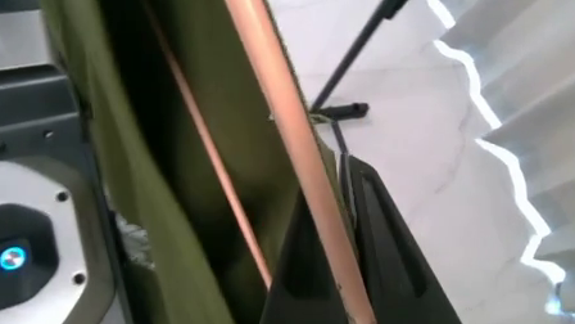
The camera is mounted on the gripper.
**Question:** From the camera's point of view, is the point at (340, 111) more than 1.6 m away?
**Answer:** No

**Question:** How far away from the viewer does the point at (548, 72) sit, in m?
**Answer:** About 1.23 m

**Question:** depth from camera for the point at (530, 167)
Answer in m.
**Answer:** About 1.35 m

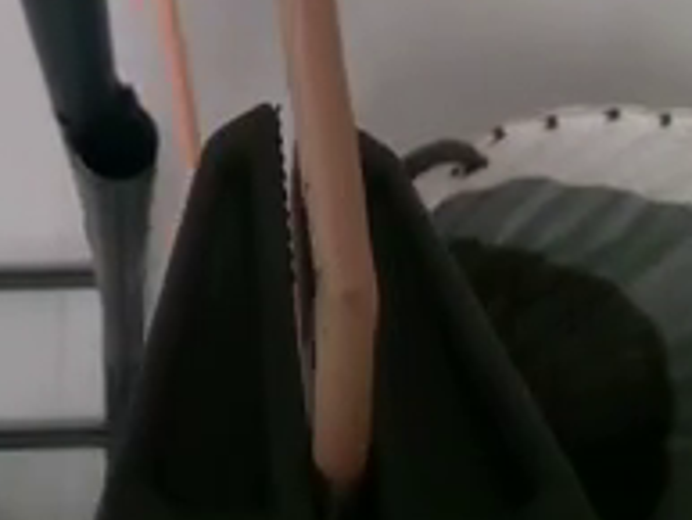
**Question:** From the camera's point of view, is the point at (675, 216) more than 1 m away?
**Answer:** No

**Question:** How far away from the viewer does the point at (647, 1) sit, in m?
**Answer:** About 1.21 m

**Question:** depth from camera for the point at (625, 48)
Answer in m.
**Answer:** About 1.20 m

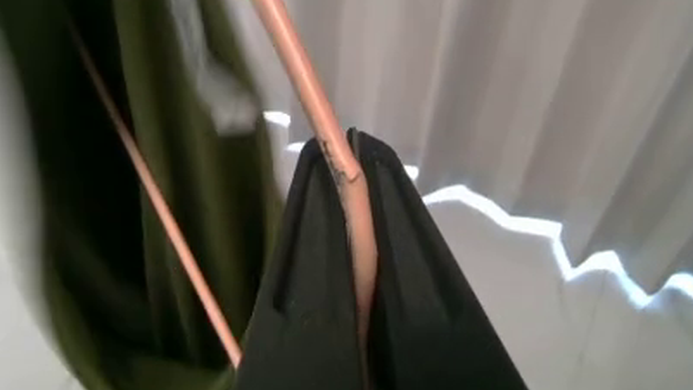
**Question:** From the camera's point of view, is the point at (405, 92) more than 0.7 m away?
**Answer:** Yes

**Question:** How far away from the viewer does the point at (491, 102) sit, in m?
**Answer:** About 1.36 m

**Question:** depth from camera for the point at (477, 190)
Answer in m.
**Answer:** About 1.56 m

